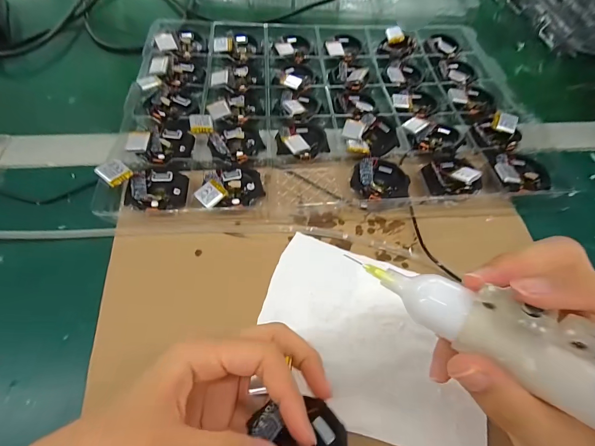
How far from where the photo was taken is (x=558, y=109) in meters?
0.496

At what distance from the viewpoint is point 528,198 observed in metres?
0.300

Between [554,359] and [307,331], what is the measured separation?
14.6cm

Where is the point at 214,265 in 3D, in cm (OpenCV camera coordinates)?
(-7.0, 3.6, 25.1)

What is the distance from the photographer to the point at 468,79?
372 millimetres

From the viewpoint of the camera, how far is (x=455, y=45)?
0.409 m

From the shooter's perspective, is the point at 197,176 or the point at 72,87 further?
the point at 72,87

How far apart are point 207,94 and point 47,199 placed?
190mm

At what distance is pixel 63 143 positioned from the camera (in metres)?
0.372

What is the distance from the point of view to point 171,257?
0.247 m

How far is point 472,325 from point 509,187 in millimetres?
220

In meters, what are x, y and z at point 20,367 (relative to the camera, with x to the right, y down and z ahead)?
(-0.195, 0.102, 0.210)

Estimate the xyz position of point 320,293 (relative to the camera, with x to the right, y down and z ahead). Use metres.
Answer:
(0.018, 0.056, 0.236)

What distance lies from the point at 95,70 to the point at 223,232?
39.4 cm

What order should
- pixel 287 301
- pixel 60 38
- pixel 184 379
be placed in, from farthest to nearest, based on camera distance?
pixel 60 38 > pixel 287 301 > pixel 184 379

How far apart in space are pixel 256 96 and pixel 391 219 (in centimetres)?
21.1

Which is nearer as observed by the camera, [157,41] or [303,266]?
[303,266]

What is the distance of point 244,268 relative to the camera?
25.1 cm

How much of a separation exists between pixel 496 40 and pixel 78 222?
2.273ft

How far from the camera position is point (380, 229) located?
0.896 feet

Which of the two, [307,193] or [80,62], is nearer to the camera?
[307,193]

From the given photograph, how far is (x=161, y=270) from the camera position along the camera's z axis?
24.2 centimetres

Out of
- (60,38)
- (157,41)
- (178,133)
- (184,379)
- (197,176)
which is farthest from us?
(60,38)
